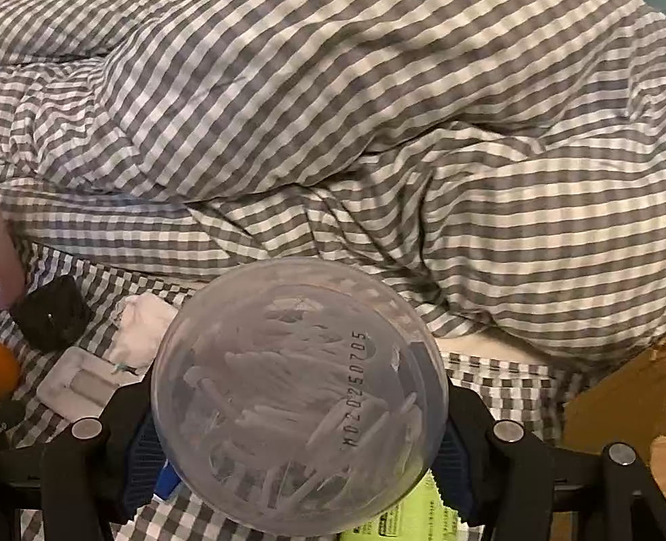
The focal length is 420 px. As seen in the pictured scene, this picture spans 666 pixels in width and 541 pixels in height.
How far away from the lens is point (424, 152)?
289 mm

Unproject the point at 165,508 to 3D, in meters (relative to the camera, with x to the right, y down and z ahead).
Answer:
(-0.112, 0.170, 0.243)

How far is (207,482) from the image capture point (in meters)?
0.081

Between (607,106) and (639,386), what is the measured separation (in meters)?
0.233

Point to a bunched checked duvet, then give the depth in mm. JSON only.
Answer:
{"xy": [366, 108], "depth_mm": 269}

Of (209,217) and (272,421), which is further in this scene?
(209,217)

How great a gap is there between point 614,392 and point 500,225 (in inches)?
5.71

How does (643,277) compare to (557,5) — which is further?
(643,277)

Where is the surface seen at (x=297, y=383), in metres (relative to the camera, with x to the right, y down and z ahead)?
(-0.007, 0.023, 0.084)

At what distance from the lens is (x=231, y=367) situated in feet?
0.280

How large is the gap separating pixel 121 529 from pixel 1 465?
228mm

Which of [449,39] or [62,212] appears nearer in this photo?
[449,39]

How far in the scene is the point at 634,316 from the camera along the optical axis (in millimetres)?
279

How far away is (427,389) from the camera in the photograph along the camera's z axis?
8.6cm

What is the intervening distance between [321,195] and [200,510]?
269 millimetres

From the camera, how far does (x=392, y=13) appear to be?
9.05 inches

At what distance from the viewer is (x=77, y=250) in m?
0.383

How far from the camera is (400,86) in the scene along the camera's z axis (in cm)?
25.5
